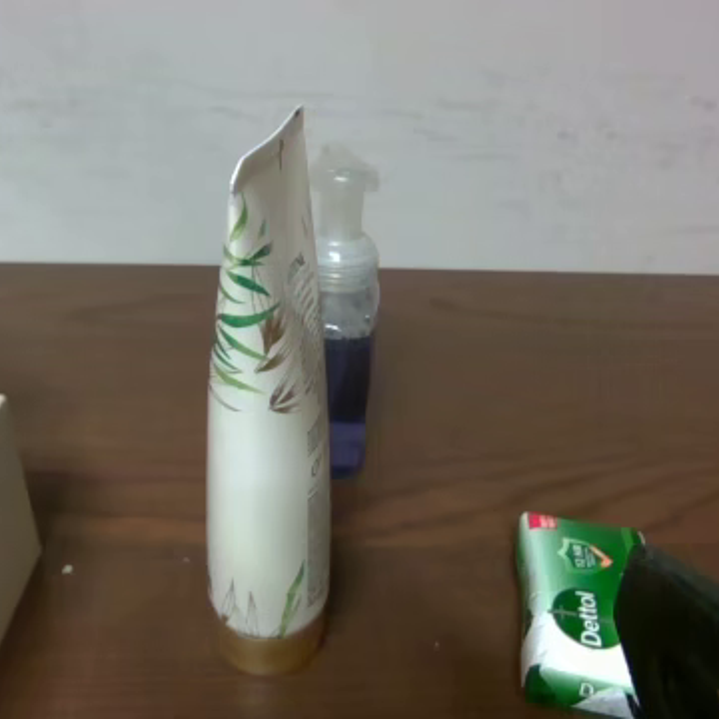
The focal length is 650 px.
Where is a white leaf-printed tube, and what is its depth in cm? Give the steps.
Position in the image: (268, 412)
Endpoints: (210, 392), (324, 392)
Size in pixels = 324 - 210 = 114 px
Physical size ≈ 3.7 cm
Distance = focal length · physical size / size in pixels = 650 · 3.7 / 114 = 21.1 cm
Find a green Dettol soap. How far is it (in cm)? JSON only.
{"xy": [570, 552], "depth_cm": 29.1}
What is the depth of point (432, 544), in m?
0.33
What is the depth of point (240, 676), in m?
0.26
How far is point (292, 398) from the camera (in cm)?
20.3
